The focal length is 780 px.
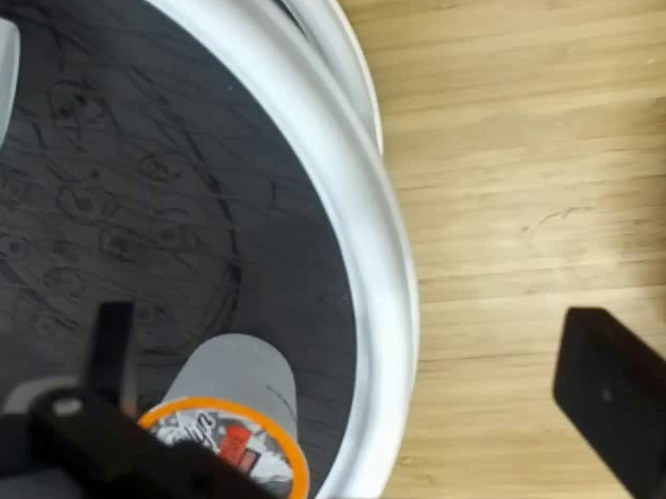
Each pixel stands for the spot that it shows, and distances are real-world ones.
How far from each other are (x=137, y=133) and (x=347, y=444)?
0.398 feet

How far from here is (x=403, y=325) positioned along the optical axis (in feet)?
0.77

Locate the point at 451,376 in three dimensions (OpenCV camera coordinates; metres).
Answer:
(0.065, 0.072, 0.458)

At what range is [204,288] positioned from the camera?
0.24 m

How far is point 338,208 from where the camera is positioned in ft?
0.71

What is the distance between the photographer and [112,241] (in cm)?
23.2

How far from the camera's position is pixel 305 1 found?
33.6cm

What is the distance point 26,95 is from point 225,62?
0.197ft

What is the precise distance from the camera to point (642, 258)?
1.393 feet

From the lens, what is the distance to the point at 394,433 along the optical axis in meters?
0.25

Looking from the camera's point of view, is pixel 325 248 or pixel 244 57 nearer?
pixel 244 57

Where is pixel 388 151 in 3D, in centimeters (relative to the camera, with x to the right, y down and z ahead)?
(2.7, -4.9, 40.0)

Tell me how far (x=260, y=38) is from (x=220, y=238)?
0.06 meters

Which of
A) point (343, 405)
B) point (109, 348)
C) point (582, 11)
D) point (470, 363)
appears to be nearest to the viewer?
point (109, 348)

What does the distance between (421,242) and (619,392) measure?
0.28 meters

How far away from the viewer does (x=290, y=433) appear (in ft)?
0.68

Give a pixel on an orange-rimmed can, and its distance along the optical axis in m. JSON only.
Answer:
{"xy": [233, 381], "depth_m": 0.213}

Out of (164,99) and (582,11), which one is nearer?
(164,99)
